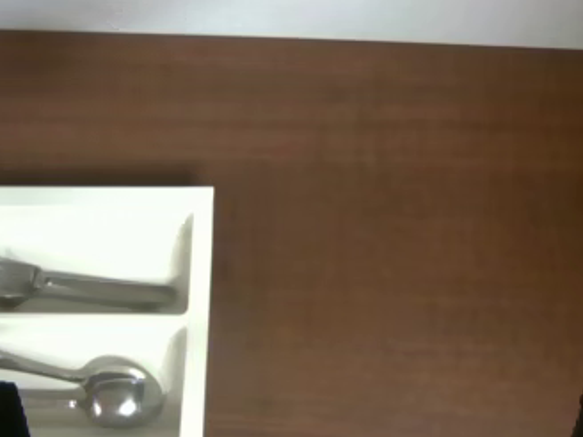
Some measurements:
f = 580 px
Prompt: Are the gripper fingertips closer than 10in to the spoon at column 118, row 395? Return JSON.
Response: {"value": false}

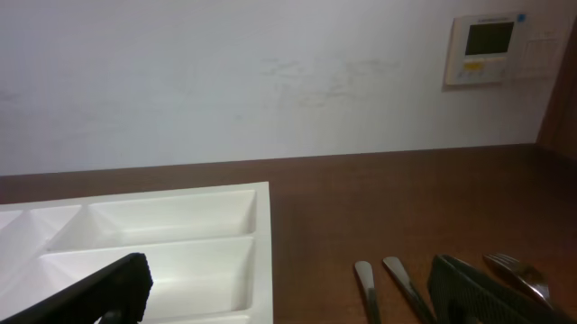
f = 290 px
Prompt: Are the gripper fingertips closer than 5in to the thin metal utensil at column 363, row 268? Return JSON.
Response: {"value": false}

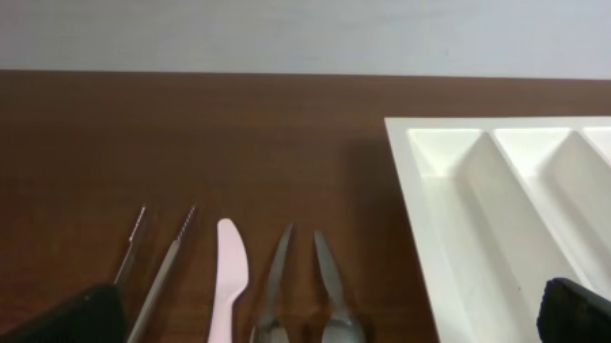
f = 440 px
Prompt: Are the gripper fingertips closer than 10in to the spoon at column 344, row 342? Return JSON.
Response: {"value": true}

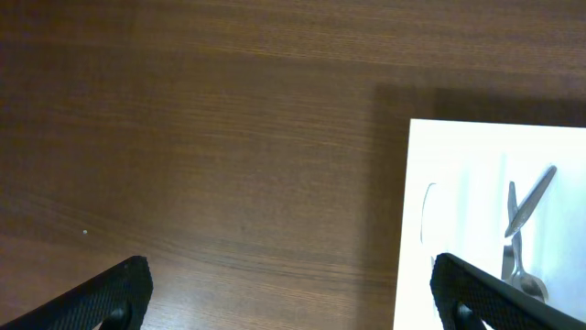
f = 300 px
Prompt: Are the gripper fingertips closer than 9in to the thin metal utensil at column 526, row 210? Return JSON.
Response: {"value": false}

